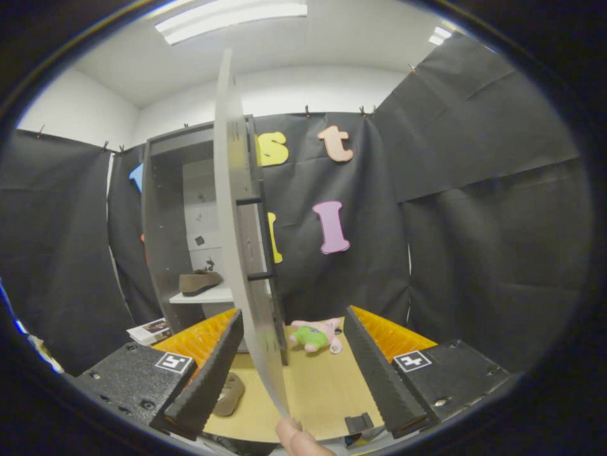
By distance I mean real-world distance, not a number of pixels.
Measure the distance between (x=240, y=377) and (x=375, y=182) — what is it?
4.180 feet

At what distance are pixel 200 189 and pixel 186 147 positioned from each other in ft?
0.868

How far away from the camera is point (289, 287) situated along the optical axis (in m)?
1.099

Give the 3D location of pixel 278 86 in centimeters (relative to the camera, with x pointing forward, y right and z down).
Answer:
(145.0, -19.7, -148.2)

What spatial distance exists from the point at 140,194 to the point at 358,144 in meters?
1.412

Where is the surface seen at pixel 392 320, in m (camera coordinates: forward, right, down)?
(1.142, 0.593, 0.679)

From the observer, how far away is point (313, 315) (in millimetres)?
1108

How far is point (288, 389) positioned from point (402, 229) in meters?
1.094

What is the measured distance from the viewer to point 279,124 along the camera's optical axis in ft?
3.813

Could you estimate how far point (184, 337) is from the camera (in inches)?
3.48

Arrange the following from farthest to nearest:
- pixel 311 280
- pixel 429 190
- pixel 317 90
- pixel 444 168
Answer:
pixel 317 90 → pixel 311 280 → pixel 429 190 → pixel 444 168

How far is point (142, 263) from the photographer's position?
35.49 inches

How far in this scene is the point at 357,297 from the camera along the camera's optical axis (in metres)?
1.139

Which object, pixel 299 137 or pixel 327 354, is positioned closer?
pixel 327 354

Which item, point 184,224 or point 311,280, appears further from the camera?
point 311,280

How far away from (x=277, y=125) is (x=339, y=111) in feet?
1.861

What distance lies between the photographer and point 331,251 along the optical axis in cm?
113.0

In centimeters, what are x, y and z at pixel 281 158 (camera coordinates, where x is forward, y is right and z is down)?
(114.6, -12.2, -46.6)

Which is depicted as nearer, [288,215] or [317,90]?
[288,215]

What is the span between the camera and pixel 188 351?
7.7 cm

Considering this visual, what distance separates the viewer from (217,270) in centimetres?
78.2

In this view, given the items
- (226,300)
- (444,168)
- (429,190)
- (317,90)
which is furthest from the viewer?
(317,90)

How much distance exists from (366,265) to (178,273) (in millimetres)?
968
